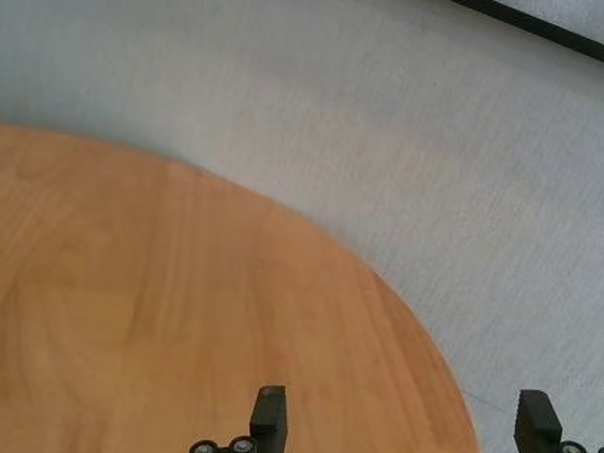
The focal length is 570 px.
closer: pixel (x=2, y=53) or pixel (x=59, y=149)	pixel (x=59, y=149)
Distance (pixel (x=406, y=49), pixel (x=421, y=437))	32.3 cm
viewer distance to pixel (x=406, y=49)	49.3 cm
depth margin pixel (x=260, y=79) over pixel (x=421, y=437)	20.5 cm
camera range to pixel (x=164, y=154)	62.4 cm
